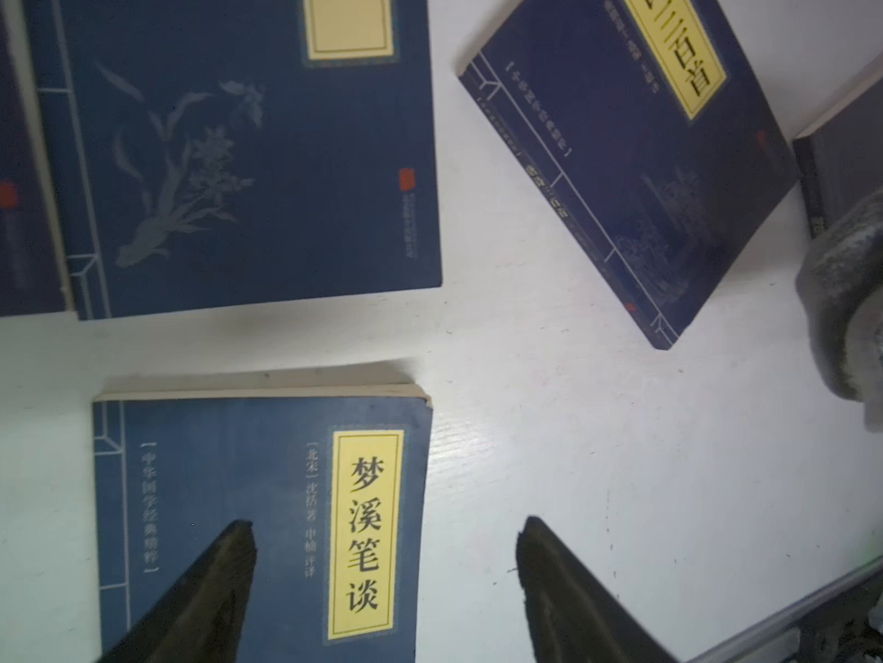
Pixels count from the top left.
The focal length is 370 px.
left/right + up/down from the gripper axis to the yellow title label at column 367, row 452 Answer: Left: 1.0 cm, down: 3.3 cm.
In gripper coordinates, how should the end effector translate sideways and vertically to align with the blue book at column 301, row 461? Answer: Left: 3.9 cm, down: 3.2 cm.
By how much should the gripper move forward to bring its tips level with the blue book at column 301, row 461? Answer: 5.7 cm.
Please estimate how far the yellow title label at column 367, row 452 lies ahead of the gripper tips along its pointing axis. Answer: 6.2 cm.
